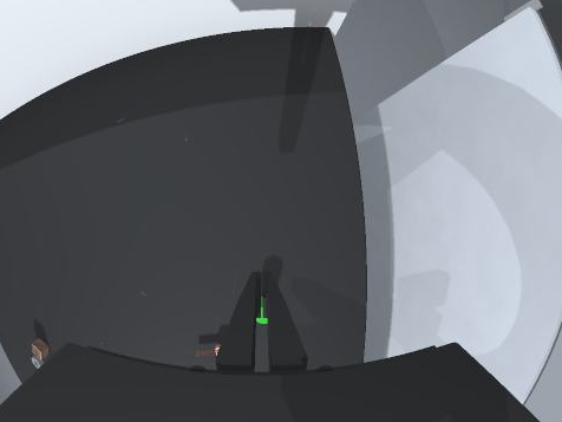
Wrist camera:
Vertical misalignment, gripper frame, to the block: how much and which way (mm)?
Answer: down 149 mm
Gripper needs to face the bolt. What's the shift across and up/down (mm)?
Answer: left 50 mm, down 94 mm
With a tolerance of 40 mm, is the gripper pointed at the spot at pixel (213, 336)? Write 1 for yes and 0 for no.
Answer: 0
